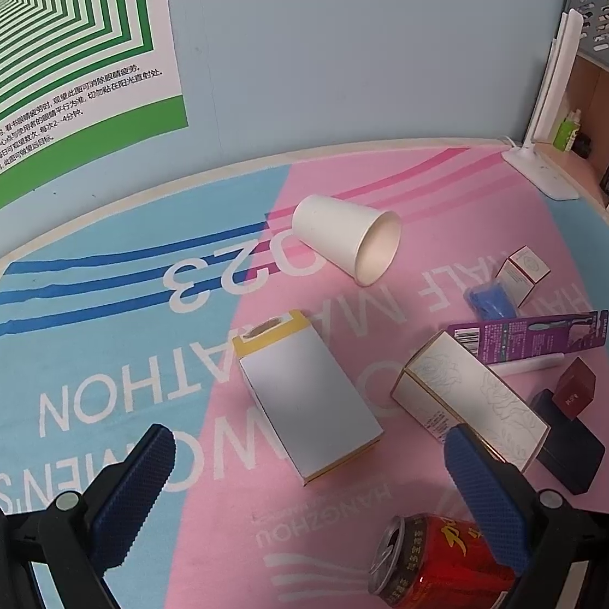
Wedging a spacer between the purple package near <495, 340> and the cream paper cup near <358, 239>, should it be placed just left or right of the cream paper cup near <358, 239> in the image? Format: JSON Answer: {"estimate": "right"}
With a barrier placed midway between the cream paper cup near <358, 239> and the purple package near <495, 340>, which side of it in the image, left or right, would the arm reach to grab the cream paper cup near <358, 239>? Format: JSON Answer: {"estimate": "left"}
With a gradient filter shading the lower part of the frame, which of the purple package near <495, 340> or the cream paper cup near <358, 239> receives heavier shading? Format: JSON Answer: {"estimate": "the purple package"}
